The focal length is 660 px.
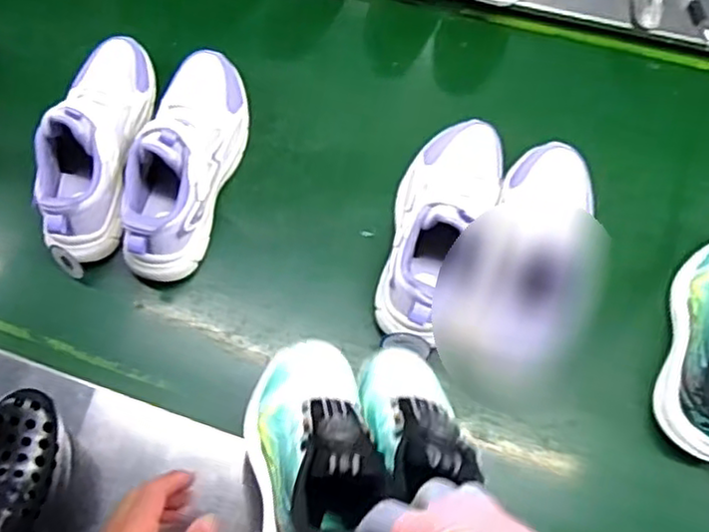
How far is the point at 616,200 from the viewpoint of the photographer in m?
0.783

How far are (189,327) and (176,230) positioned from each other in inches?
4.60

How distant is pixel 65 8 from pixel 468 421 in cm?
83.6

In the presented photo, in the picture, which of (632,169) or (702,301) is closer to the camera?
(702,301)

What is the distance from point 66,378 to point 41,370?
0.086ft

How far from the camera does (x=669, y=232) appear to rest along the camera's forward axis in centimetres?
76.8

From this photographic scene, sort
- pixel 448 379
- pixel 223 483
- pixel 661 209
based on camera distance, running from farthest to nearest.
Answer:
pixel 661 209 > pixel 448 379 > pixel 223 483

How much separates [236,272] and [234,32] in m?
0.364

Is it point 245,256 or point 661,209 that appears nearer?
point 245,256

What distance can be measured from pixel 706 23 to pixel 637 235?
0.257 m

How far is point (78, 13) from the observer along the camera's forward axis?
0.950 metres

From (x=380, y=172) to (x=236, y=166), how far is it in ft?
0.539

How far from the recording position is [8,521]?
447mm

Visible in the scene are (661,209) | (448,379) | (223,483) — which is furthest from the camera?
(661,209)

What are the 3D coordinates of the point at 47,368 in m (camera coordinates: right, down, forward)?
(-0.313, 0.106, 0.623)

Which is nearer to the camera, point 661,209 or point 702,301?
point 702,301

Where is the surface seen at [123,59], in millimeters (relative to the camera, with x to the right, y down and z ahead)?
(-266, -237, 714)

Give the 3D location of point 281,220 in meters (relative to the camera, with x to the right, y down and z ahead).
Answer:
(-0.085, -0.051, 0.730)

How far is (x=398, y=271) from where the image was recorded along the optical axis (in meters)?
0.645

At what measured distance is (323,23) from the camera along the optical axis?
82.5 cm

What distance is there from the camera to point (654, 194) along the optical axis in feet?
2.598

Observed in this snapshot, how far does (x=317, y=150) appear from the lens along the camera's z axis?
767 millimetres

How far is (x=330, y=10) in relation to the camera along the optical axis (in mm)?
826
